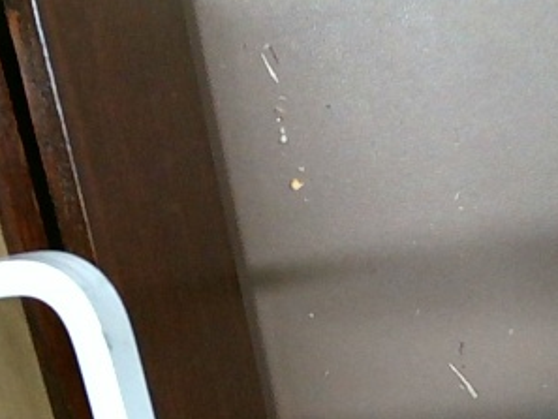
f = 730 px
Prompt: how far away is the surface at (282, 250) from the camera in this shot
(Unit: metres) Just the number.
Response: 0.29

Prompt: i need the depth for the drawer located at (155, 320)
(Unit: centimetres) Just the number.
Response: 21

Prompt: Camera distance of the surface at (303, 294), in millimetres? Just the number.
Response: 292

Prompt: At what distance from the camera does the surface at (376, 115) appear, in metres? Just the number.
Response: 0.27

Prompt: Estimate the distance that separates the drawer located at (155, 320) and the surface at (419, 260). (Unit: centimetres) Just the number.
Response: 11

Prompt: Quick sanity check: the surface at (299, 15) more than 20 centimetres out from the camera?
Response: yep

